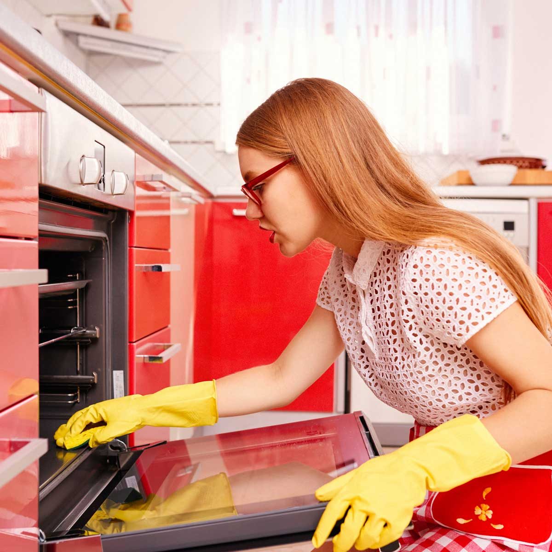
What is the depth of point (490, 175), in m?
2.18
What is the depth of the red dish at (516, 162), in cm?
234.2
